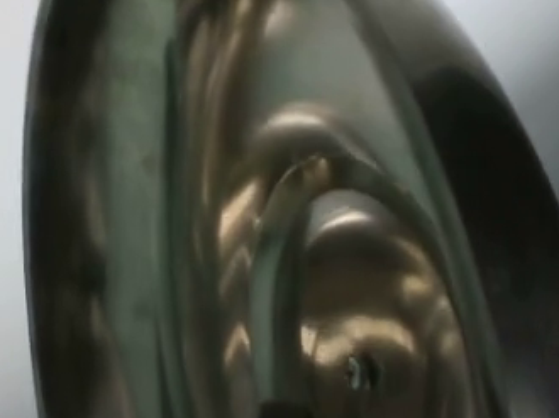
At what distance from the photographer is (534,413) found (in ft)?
0.311

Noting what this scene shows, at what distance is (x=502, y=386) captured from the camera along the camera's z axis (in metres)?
0.095

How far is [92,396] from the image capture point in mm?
273

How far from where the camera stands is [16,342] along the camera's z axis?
1026 mm

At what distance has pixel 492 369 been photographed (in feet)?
0.315

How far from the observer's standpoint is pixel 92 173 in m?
0.267

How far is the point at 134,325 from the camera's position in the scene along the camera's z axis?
0.266 m

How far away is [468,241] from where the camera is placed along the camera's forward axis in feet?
0.327

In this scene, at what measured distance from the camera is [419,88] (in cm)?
10.5
